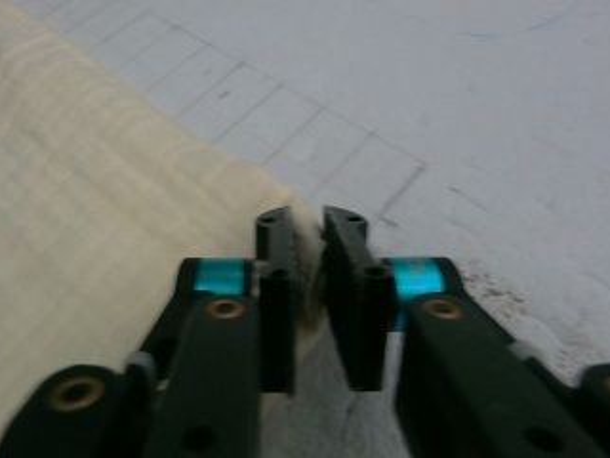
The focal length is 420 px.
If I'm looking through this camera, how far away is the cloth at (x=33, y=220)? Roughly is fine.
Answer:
12 cm
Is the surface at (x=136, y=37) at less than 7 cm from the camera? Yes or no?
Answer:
no
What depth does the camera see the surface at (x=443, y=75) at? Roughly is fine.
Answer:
15 cm
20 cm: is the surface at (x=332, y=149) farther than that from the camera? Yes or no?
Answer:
no
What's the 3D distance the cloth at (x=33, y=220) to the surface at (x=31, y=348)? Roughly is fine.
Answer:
4 cm
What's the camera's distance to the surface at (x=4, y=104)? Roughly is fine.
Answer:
15 cm
